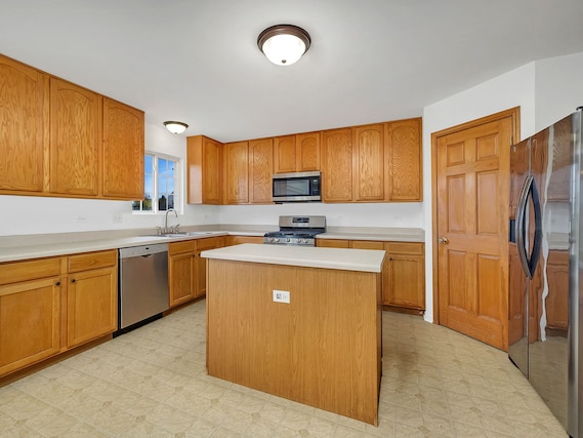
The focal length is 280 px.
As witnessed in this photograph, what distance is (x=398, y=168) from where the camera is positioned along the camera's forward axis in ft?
12.0

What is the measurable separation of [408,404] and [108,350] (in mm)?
2444

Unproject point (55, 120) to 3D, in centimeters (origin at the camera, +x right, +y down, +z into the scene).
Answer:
(-206, -86, 234)

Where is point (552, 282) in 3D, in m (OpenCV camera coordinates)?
(1.53, 0.37, 1.72)

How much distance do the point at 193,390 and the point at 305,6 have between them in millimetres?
2518

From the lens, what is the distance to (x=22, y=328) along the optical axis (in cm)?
192

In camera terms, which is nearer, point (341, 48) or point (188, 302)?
point (341, 48)

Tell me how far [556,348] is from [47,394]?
126 inches

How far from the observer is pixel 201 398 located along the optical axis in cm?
180

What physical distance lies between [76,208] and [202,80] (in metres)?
1.85

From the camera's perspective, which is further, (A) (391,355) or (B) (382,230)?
(B) (382,230)

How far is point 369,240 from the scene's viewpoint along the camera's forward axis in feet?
11.4

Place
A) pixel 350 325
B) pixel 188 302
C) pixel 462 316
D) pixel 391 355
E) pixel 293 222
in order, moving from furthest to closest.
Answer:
pixel 293 222
pixel 188 302
pixel 462 316
pixel 391 355
pixel 350 325

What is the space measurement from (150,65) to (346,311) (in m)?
2.35

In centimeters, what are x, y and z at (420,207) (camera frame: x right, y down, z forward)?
(174, -15, 387)

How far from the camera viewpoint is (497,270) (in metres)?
2.59

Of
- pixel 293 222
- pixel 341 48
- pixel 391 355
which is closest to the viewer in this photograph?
pixel 341 48

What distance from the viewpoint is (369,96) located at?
2915 millimetres

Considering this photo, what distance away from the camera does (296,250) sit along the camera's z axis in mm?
2063

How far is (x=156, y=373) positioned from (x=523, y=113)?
355 centimetres

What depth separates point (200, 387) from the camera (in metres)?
1.91

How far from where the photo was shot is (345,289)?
164 cm
